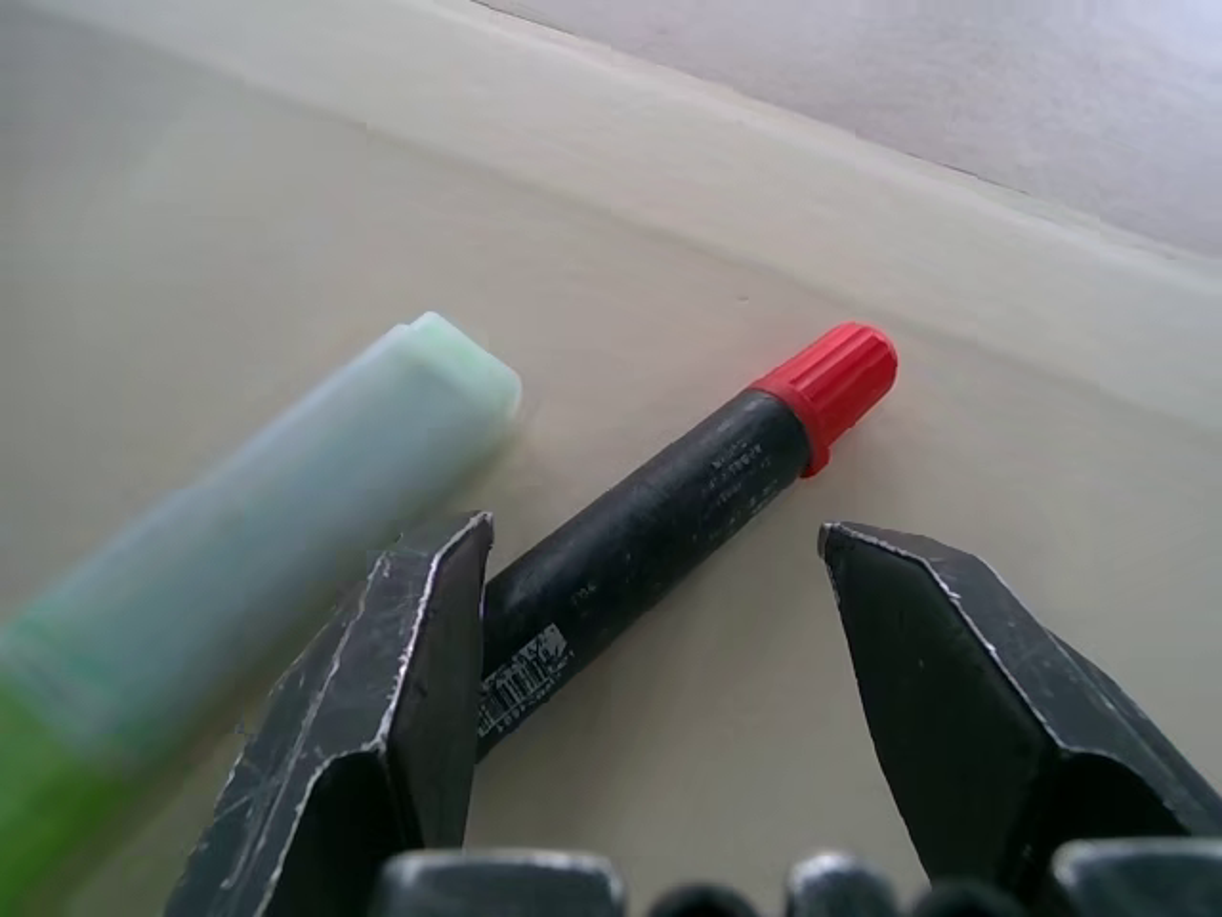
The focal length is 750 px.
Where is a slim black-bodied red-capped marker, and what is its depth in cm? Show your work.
Location: (669, 505)
Edges: (626, 478), (697, 563)
Apparent span = √((697 - 626)² + (563 - 478)²) = 111 px
Actual span ≈ 1.7 cm
Distance from the camera = focal length · actual span / apparent span = 750 · 1.7 / 111 = 11.5 cm
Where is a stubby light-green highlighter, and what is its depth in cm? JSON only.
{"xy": [247, 556], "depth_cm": 10.0}
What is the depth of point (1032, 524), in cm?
12.9
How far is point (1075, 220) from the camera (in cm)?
16.0
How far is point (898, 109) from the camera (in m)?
0.168
